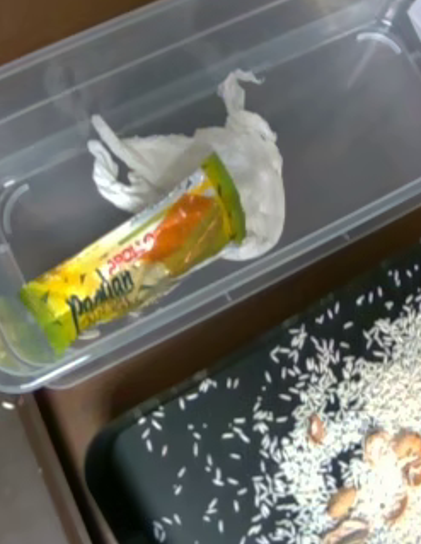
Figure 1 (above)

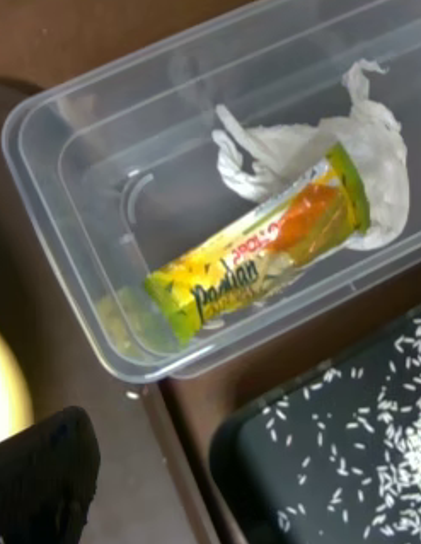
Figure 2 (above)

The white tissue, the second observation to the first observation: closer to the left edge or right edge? Left edge
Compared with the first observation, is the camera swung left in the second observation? Yes
